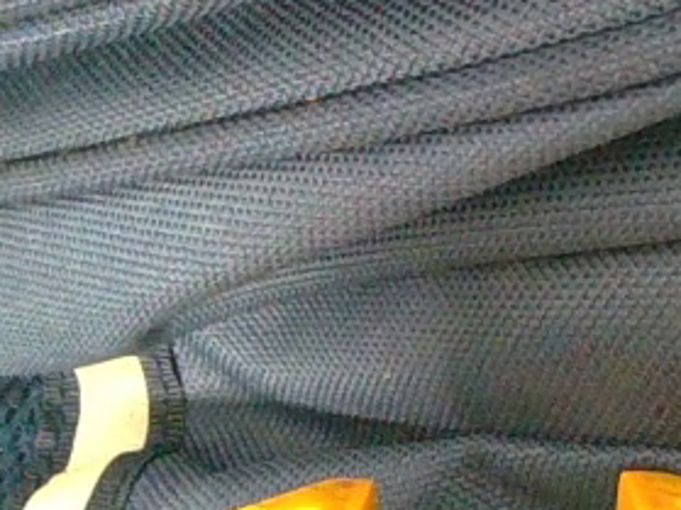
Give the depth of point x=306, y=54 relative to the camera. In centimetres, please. 8.8
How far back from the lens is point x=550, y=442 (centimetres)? 9.8
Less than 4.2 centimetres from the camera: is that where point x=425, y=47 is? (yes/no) No
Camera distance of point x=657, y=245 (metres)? 0.087
